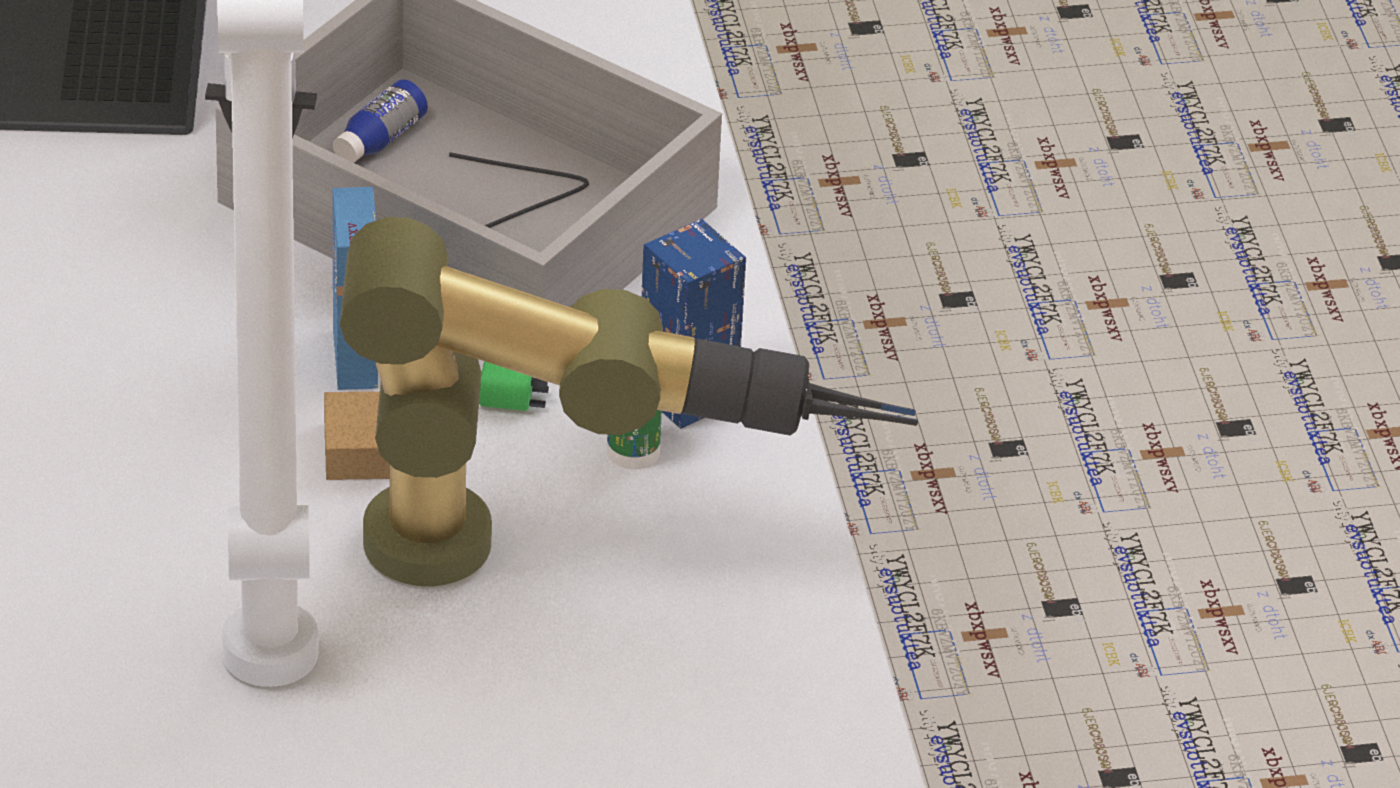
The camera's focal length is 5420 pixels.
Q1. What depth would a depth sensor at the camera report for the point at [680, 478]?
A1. about 16.8 feet

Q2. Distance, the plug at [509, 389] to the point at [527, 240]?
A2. about 0.9 feet

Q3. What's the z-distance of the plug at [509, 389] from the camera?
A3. about 17.0 feet

